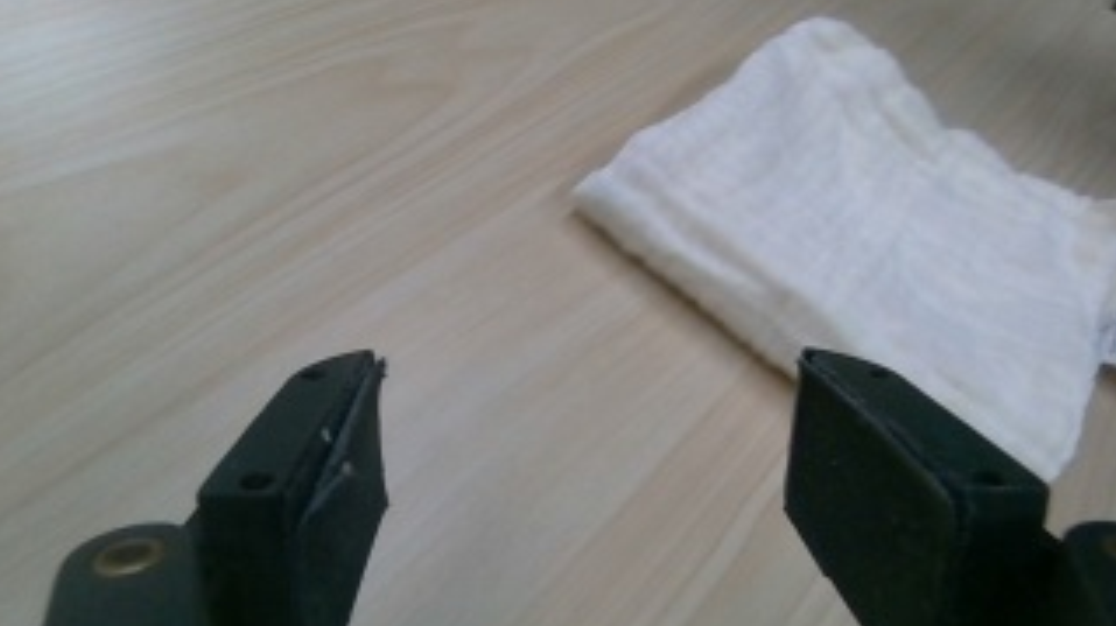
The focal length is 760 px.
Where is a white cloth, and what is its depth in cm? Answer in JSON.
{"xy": [837, 218], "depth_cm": 22.9}
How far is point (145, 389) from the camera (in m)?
0.166
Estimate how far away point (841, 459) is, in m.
0.088
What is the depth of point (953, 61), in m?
0.345
